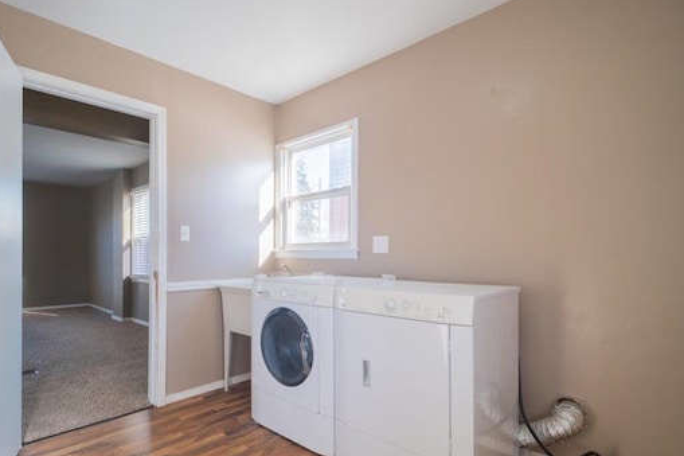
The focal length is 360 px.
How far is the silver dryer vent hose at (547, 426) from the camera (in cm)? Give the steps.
Edge pixels: (519, 446), (582, 406)
Actual size ≈ 34.7 cm
Apparent size = √((582 - 519)² + (446 - 406)²) = 75 px
Depth = focal length × actual size / apparent size = 360 × 34.7 / 75 = 166.6 cm
